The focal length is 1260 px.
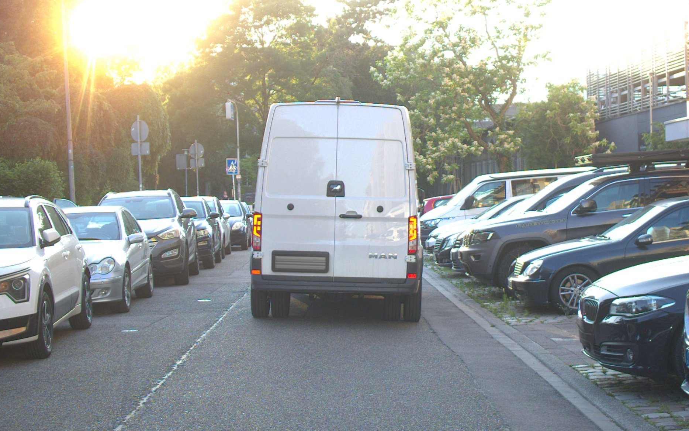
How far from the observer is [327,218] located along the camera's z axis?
1404 centimetres

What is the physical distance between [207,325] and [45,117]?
94.4ft

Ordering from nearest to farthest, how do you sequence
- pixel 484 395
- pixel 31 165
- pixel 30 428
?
1. pixel 30 428
2. pixel 484 395
3. pixel 31 165

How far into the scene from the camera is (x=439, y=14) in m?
63.1

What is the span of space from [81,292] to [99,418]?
196 inches

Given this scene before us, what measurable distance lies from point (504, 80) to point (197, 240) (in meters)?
40.8

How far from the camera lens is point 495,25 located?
63.7 metres

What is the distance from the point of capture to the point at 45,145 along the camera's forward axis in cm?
4140

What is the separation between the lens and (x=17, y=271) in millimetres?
11248

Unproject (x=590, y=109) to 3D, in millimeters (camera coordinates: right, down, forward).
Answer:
(14342, -6146, 73658)

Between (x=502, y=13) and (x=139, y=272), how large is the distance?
166 ft

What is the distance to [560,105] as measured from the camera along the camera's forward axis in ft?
240

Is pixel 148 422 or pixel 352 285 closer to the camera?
pixel 148 422

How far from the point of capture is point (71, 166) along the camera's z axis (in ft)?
139

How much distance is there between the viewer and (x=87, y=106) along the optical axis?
4296 centimetres

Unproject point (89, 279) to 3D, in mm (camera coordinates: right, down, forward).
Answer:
(-2826, 703, 14020)

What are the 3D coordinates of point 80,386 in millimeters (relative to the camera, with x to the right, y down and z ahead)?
(-2110, 1357, 10121)

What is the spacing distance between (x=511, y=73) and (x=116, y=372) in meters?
51.6

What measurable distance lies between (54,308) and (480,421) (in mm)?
4893

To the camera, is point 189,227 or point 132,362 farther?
point 189,227

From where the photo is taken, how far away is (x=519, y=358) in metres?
12.1

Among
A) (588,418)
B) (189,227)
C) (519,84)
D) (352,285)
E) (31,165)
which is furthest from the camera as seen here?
(519,84)
